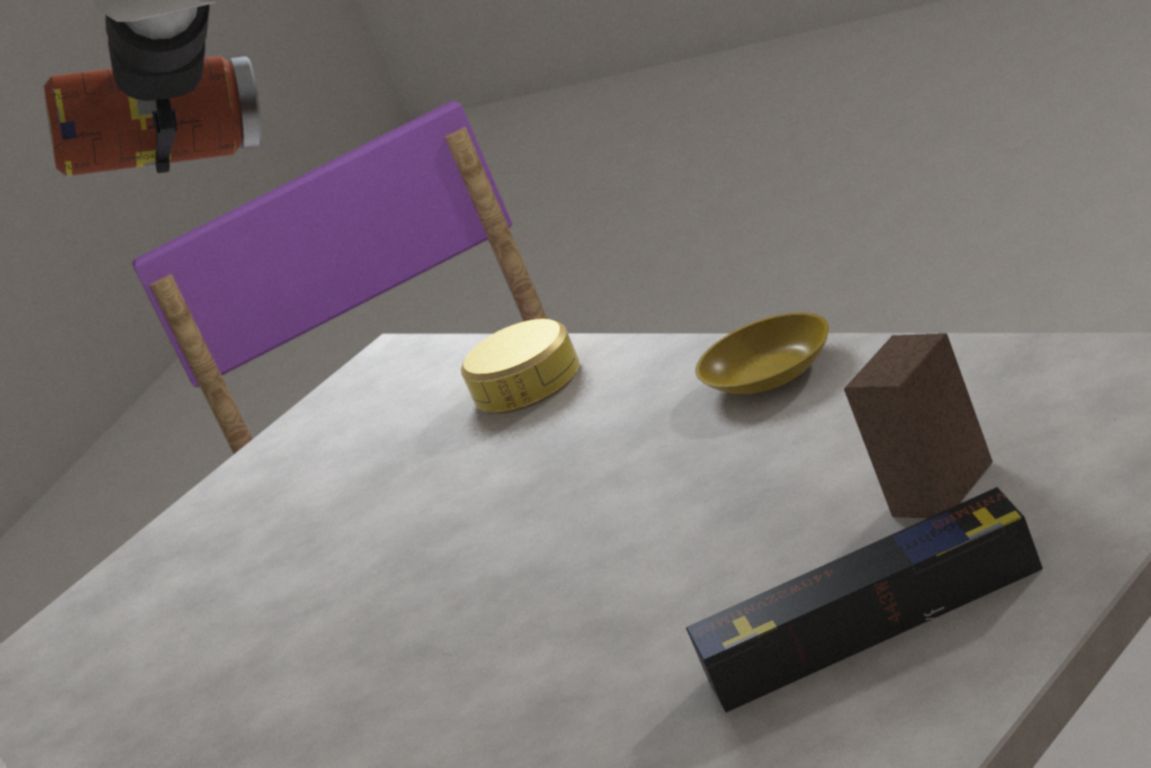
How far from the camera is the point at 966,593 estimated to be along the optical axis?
1.381 meters

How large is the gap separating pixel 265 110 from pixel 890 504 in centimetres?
414.7

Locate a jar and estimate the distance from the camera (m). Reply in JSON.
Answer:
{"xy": [128, 125], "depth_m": 1.744}

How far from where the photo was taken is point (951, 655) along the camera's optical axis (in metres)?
1.345

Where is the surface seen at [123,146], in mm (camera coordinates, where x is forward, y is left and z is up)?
(1750, 315, 166)

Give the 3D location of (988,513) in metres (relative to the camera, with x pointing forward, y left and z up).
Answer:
(1.388, -0.229, -0.071)

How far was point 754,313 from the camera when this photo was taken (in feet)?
13.877

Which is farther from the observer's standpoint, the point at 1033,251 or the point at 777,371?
the point at 1033,251

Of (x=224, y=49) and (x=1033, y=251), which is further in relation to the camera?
(x=224, y=49)

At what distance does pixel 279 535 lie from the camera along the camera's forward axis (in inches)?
71.30

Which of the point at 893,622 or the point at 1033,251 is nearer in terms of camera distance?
the point at 893,622

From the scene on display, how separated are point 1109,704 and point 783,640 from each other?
1.608 meters

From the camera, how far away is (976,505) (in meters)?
1.400

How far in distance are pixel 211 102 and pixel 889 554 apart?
25.00 inches

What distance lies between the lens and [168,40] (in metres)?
1.569

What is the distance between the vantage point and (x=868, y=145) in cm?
471.6

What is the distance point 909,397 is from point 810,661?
0.563 feet

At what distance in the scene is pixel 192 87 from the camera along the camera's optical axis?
65.23 inches
